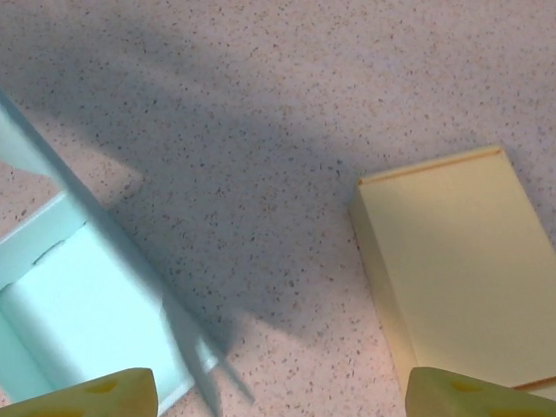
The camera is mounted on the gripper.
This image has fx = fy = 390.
The TCP must translate sideways to align with the paper box @ (75, 309), by 14.7 centimeters to the left.
